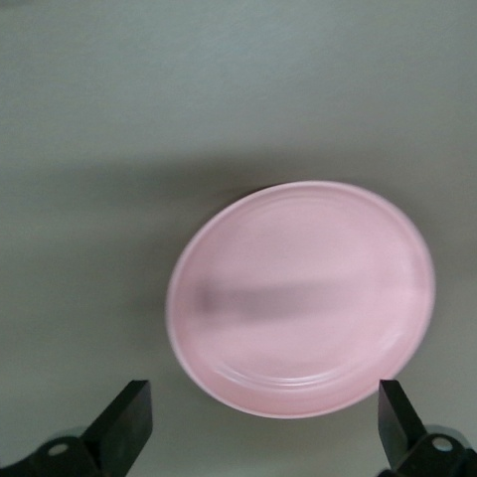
Query: displacement to the pink plate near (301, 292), fingertip origin, gripper axes
Reply in plain English.
Result: The TCP reaches the pink plate after a tool-frame translation of 1.9 cm to the right, 1.1 cm up and 14.1 cm forward.
